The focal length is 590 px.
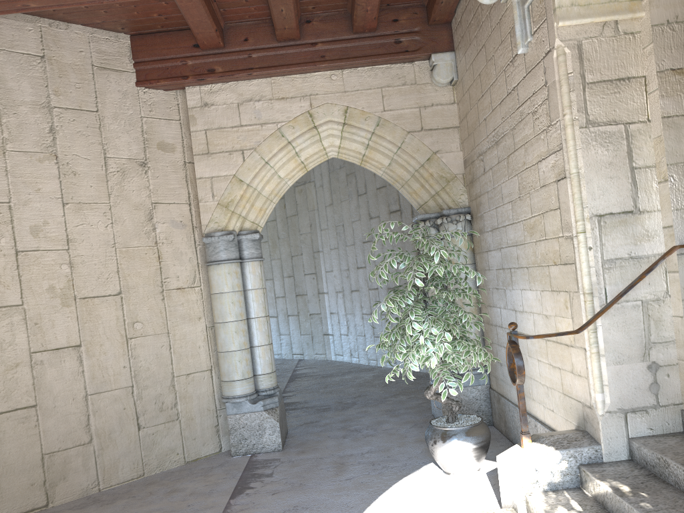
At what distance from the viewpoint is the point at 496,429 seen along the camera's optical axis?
4.56 metres

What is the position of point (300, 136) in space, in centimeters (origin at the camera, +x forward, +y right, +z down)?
(469, -33, -117)

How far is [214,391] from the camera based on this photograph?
4805mm

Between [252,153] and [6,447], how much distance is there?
8.81ft

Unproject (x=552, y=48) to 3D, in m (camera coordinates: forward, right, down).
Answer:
(2.75, 0.98, -1.10)

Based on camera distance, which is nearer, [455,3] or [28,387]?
[28,387]

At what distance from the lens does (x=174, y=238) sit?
467cm

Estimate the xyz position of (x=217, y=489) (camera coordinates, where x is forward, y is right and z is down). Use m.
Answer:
(3.91, -0.82, 1.36)

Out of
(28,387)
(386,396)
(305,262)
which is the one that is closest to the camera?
(28,387)

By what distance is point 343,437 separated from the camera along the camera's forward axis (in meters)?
4.84

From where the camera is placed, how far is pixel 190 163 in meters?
4.81

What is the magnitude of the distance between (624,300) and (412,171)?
2400mm

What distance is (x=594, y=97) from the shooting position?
270cm

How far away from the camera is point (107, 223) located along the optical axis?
4.32 metres

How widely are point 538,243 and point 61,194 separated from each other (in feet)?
10.4

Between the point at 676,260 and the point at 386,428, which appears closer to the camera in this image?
the point at 676,260

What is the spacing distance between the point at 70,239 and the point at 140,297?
2.11 ft

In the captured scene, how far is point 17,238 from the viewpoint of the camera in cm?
391

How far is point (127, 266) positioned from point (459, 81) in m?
2.88

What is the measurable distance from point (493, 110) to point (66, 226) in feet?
9.81

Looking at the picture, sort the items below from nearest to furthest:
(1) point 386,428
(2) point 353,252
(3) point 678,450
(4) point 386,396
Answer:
(3) point 678,450 < (1) point 386,428 < (4) point 386,396 < (2) point 353,252

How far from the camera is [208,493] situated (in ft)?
12.6

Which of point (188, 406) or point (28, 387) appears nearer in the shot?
point (28, 387)
